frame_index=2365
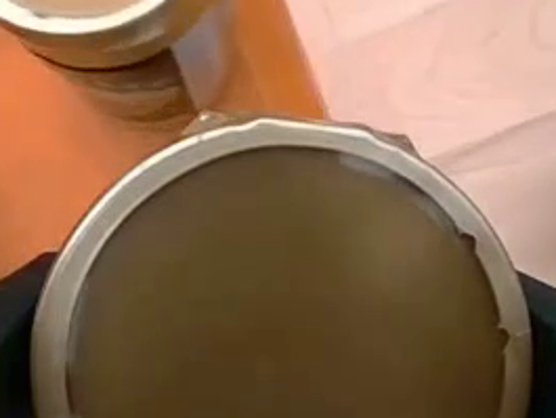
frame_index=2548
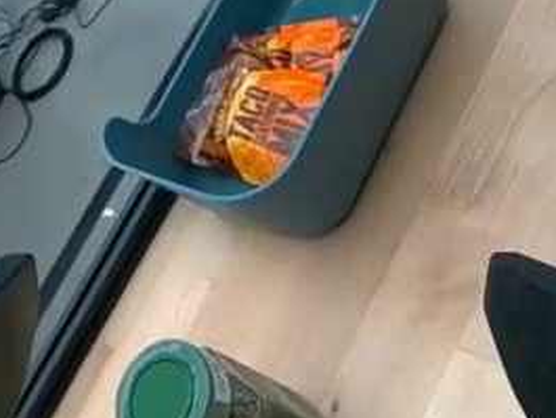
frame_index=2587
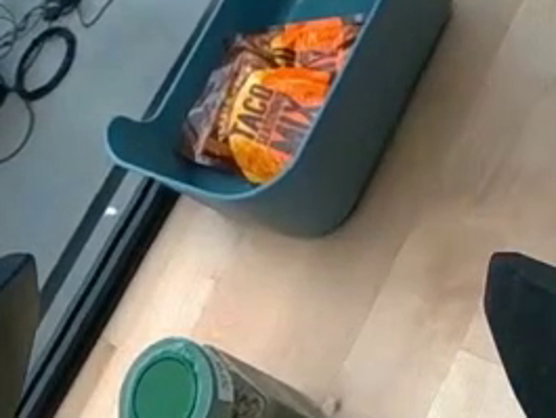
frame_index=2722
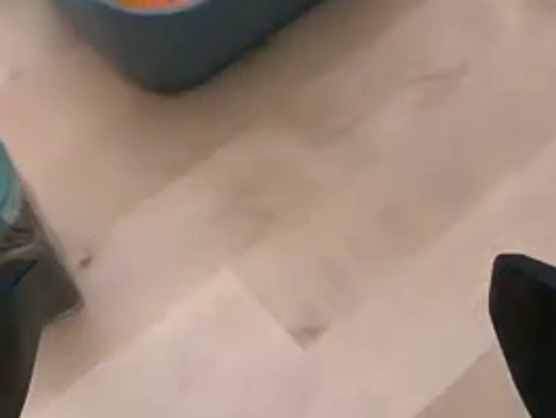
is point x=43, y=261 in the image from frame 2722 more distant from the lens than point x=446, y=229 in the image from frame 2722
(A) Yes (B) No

B

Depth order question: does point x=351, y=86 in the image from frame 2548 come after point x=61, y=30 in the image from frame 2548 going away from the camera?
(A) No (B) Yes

A

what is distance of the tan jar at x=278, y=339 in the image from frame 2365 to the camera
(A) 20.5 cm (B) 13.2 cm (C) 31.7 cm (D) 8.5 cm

D

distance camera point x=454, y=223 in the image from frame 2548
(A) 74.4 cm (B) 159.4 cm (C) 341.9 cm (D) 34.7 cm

D

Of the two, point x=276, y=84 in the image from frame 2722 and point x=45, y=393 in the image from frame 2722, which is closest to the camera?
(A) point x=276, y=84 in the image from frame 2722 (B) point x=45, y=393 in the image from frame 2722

B

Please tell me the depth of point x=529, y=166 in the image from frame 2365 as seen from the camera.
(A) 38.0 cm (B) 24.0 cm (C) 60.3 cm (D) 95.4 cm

B

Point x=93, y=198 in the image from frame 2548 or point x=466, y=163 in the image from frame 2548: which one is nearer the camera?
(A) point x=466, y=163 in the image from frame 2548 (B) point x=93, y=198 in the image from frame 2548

A

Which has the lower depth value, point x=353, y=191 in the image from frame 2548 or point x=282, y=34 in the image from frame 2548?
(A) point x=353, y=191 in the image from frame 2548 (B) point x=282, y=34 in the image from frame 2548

A

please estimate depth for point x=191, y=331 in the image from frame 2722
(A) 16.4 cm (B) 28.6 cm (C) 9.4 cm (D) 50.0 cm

B

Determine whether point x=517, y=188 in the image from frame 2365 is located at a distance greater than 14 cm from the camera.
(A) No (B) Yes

B

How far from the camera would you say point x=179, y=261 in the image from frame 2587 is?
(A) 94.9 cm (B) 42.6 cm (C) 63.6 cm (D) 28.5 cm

B

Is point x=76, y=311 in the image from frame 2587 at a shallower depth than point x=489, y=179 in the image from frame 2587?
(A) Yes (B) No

B

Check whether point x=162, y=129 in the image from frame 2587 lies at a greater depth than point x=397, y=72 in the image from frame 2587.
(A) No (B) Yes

B

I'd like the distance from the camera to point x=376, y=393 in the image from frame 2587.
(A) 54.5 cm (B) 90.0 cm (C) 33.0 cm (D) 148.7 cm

C

